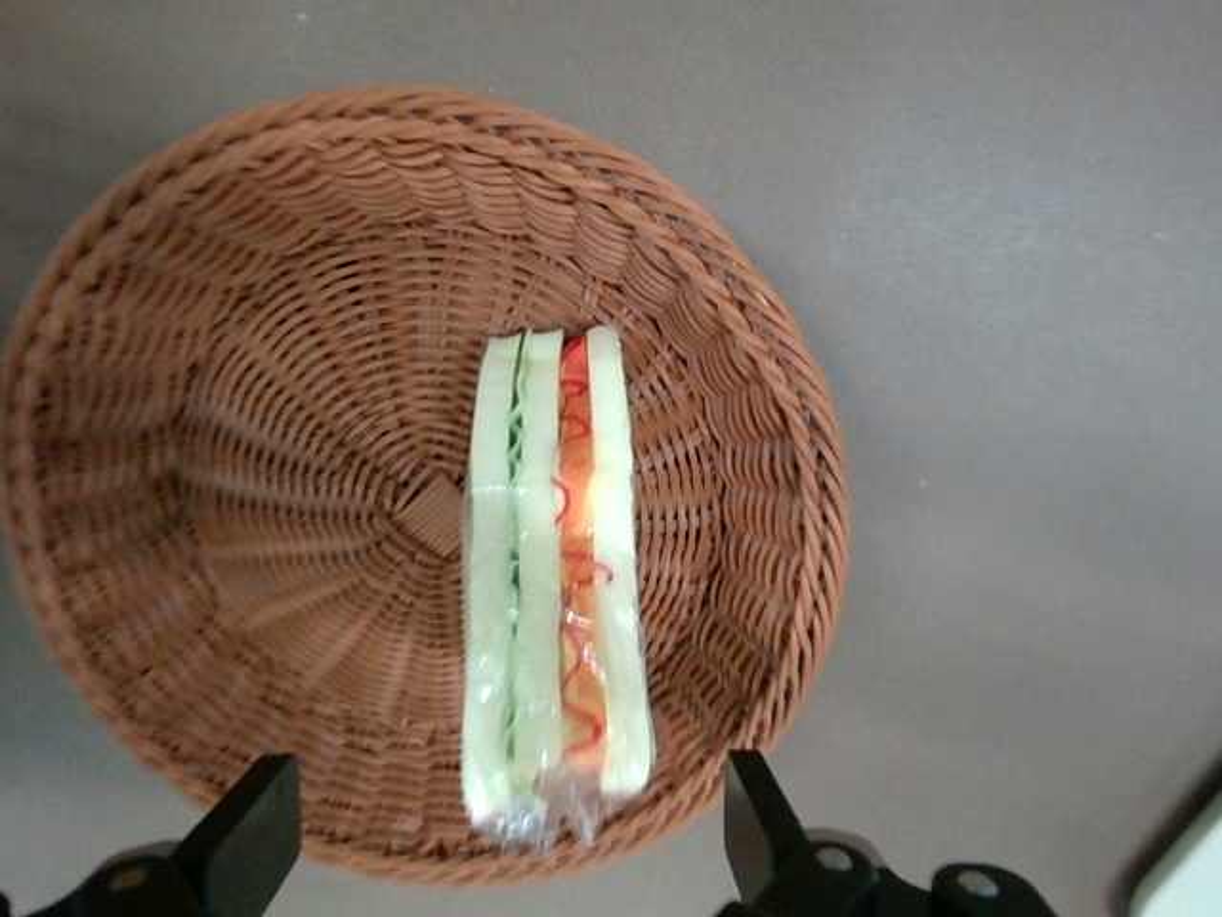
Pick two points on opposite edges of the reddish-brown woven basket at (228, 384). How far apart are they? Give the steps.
True size ≈ 28.1 cm
Opposite edges: (33, 294), (815, 672)
Size in the image = √((815 - 33)² + (672 - 294)²) = 869 px
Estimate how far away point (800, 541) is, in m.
0.248
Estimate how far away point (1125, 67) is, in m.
0.245
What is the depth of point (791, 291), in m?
0.268
